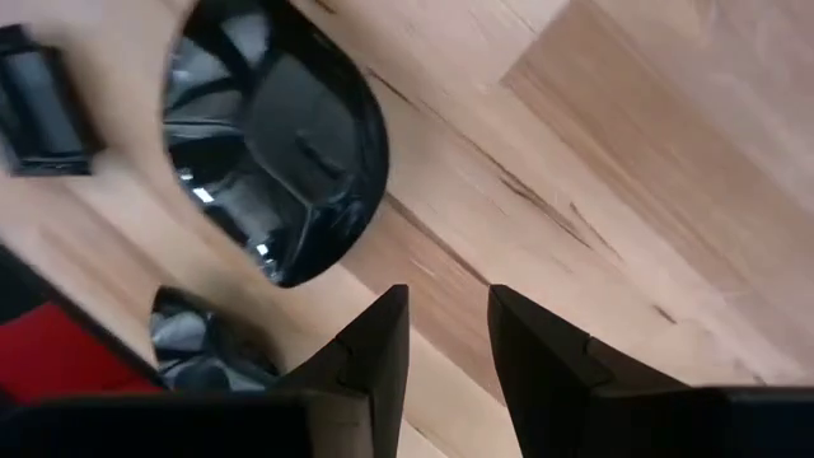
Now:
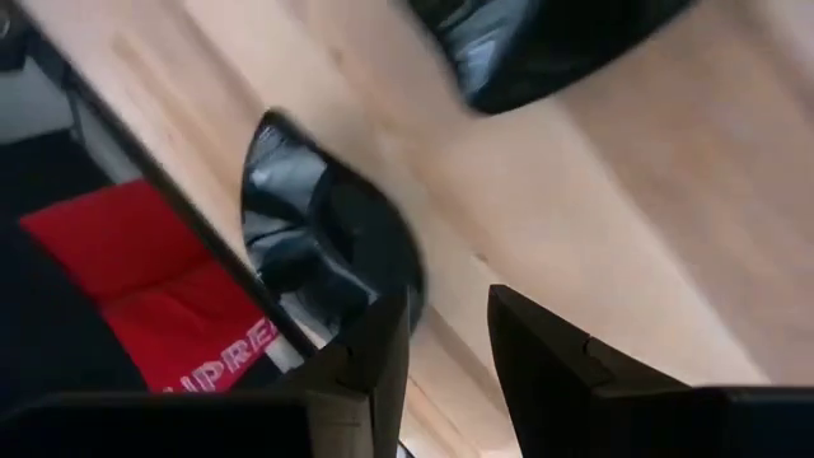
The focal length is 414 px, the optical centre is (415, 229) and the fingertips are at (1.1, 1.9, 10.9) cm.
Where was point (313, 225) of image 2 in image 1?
[212, 352]
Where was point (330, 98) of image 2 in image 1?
[208, 263]
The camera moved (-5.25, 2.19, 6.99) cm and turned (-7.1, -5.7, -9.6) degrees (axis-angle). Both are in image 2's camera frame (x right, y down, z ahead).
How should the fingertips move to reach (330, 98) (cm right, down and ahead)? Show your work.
Match in image 1: (208, 263)
Lens distortion: small
With the camera's turn undone = (208, 263) rotated by (7.1, 5.7, 9.6) degrees = (258, 181)
Parallax in y = 181 - 98 = 83 px
Pixels from centre = 181 - 229 = -48 px
Depth = (focal length * move down - pixels from centre * move ahead) / parallax = (414 * 2.19 - (-48) * 6.99) / 83 = (906.66 - (-335.52)) / 83 = 1242.18 / 83 = 15.0 cm
Right of the camera = (x - centre x) * depth / focal length = (330 - 415) * 15.0 / 414 = -3.1 cm
Down from the camera = (y - centre y) * depth / focal length = (98 - 229) * 15.0 / 414 = -4.7 cm
From the fingertips = (right, down, depth) - fingertips = (-3.1, -4.7, 15.0) - (1.1, 1.9, 10.9) = (-4.2, -6.6, 4.1) cm
Between the fingers? no
